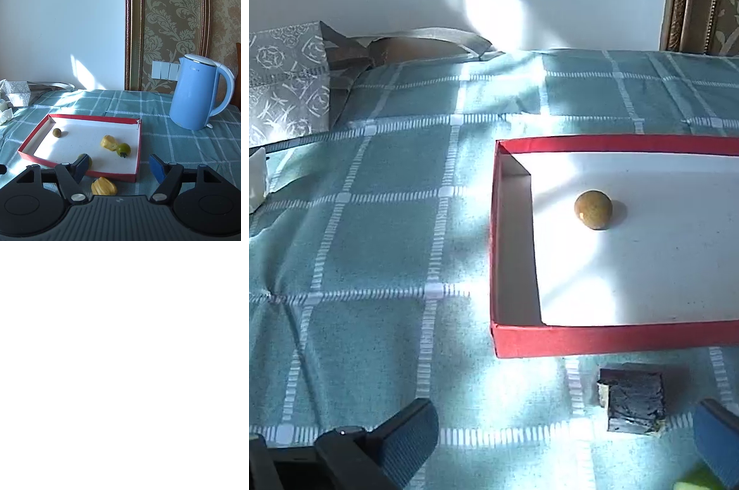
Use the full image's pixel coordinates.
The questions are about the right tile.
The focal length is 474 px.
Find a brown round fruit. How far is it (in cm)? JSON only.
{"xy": [593, 209], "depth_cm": 33.1}
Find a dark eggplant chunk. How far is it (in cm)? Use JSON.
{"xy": [634, 408], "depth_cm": 23.2}
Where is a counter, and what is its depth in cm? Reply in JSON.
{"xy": [348, 268], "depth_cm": 31.6}
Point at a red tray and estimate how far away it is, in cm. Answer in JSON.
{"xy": [512, 244], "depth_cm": 33.4}
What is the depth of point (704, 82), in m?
0.53
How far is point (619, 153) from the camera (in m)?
0.39
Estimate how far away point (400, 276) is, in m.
0.31
